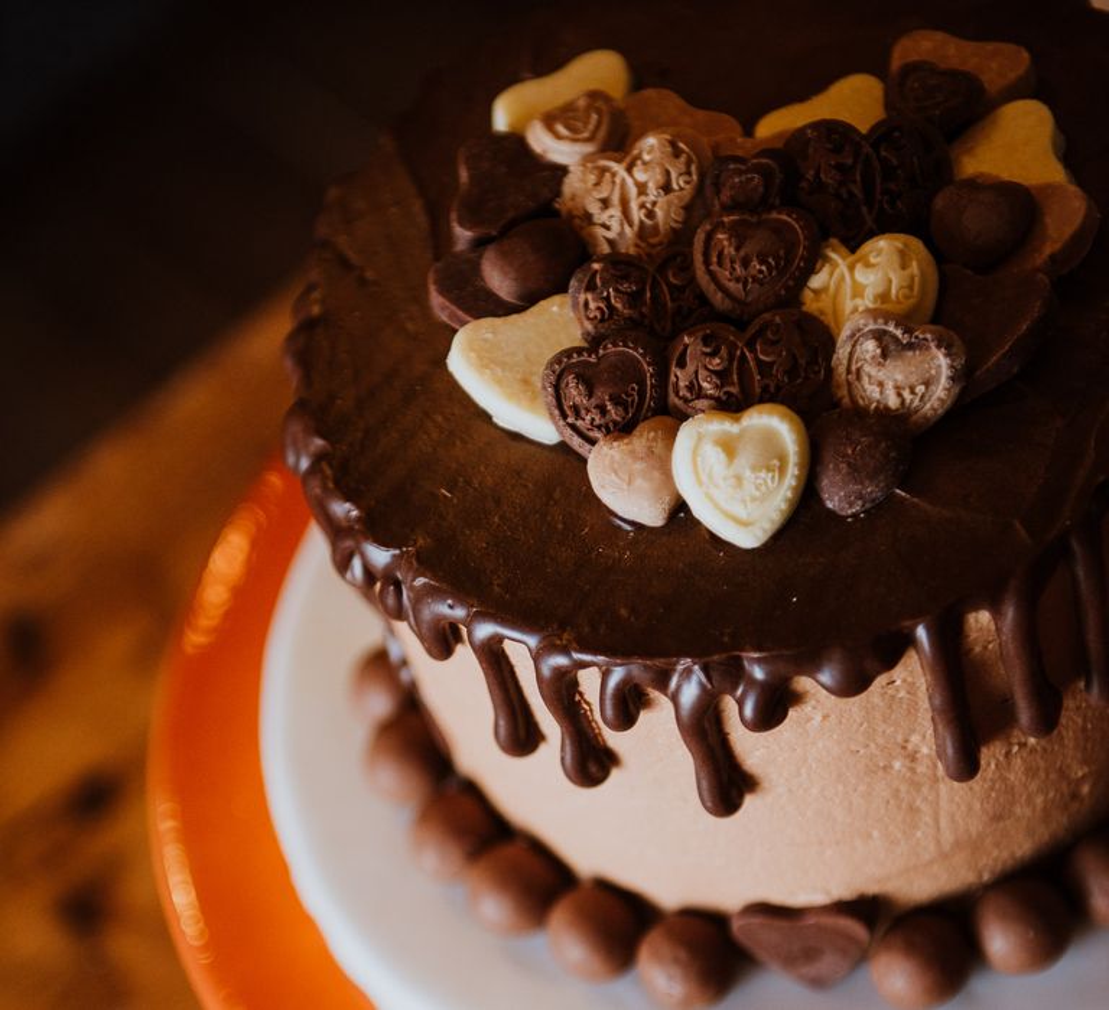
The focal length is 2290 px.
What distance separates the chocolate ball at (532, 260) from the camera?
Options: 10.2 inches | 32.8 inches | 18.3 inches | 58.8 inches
18.3 inches
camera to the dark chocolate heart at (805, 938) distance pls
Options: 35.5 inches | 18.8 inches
18.8 inches
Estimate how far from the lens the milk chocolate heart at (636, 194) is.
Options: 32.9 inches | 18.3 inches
18.3 inches
